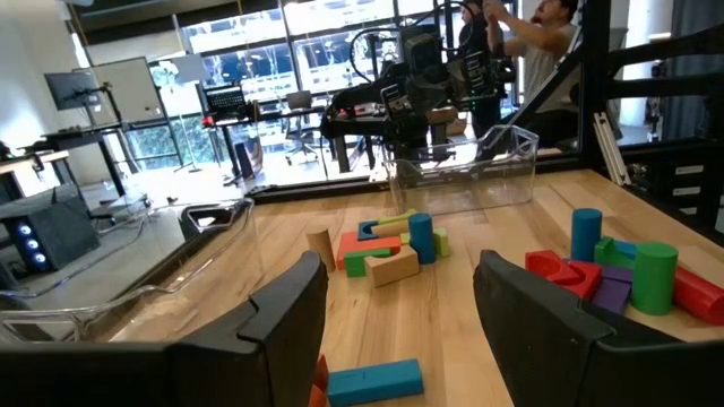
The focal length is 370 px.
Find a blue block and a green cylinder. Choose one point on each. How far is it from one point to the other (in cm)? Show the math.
Blue block: at (390, 380), depth: about 27.5 cm
Green cylinder: at (657, 256), depth: about 29.9 cm
Gap across the image: about 24.0 cm
Depth gap = 29.9 - 27.5 = 2.4 cm
Total distance = sqrt(gap across the image^2 + depth gap^2) = sqrt(24.0^2 + 2.4^2) = 24.1 cm
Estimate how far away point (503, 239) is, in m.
0.442
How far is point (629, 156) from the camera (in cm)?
68.2
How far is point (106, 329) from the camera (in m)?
0.439
